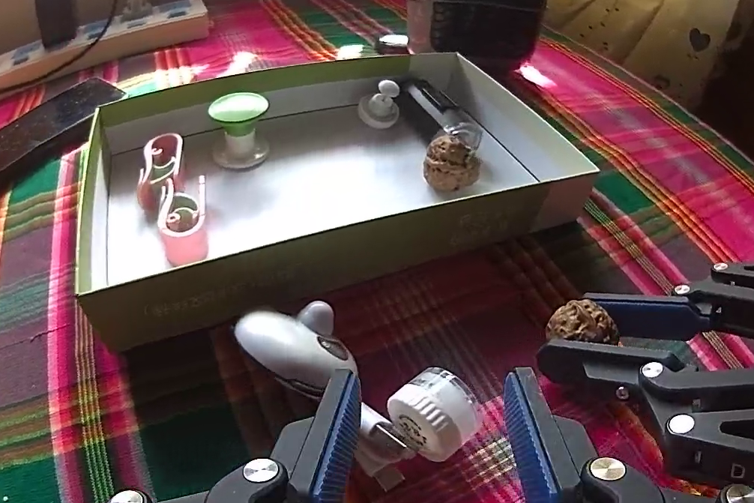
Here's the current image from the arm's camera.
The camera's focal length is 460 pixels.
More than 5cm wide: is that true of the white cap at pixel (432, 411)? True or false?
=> false
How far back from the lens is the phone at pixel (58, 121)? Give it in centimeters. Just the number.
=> 22.9
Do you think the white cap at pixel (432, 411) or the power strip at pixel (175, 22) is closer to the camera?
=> white cap
